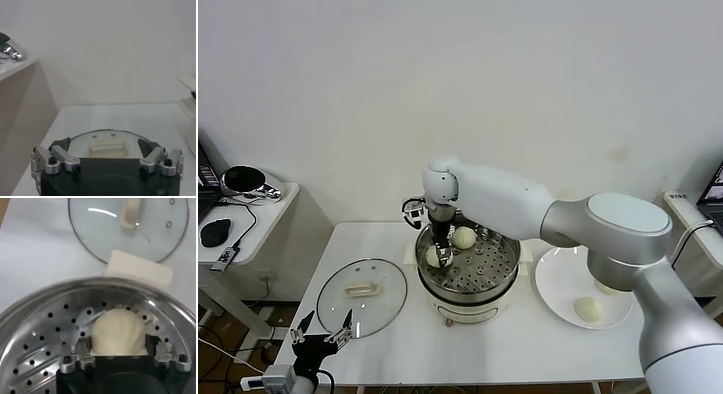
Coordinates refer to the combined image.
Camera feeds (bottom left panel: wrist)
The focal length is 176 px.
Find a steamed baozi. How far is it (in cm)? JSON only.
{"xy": [117, 331], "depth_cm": 22.3}
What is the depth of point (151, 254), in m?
0.403
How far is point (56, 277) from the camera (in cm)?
38.7
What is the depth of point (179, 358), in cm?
15.7
